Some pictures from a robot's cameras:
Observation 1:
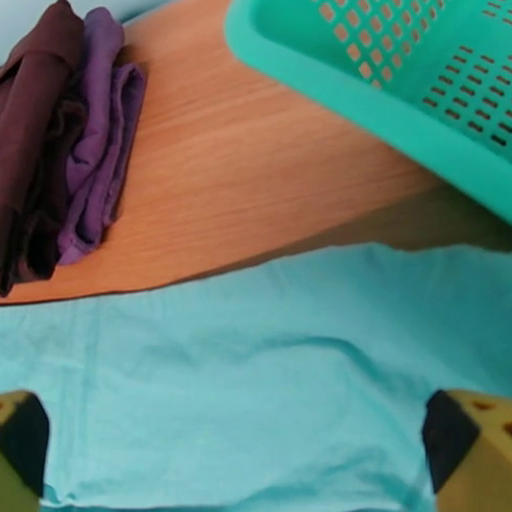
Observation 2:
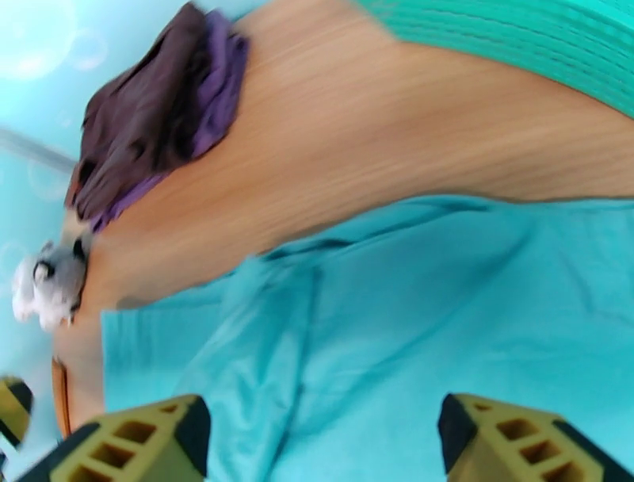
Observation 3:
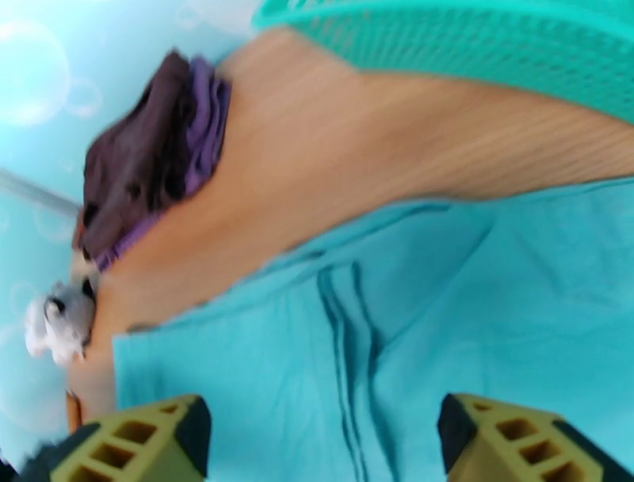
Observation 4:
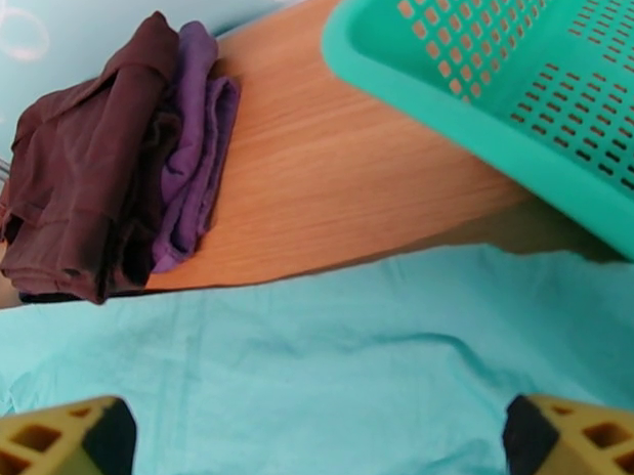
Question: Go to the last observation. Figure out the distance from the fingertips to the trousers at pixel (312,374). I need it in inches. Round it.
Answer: ~6 inches.

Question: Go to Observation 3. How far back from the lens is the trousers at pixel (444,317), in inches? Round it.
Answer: ~7 inches.

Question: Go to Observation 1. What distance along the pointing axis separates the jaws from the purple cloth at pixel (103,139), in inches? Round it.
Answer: ~9 inches.

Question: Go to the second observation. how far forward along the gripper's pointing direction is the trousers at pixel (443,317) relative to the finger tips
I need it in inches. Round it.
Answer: ~3 inches.

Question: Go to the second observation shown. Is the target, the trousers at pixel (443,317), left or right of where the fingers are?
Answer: Right.

